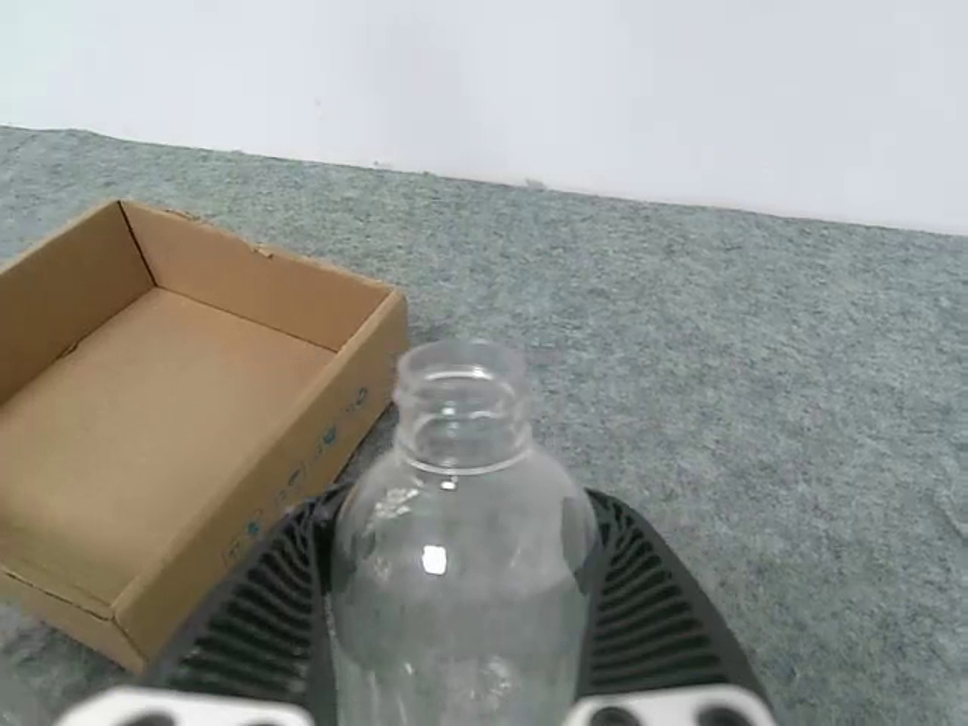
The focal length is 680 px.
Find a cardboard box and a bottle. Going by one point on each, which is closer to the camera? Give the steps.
Cardboard box: pixel (197, 374), depth ≈ 30.4 cm
Bottle: pixel (465, 543), depth ≈ 10.7 cm
Comparison: 10.7 < 30.4
Closer: bottle
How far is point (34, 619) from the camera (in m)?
0.230
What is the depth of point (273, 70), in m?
0.405
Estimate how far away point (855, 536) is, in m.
0.265
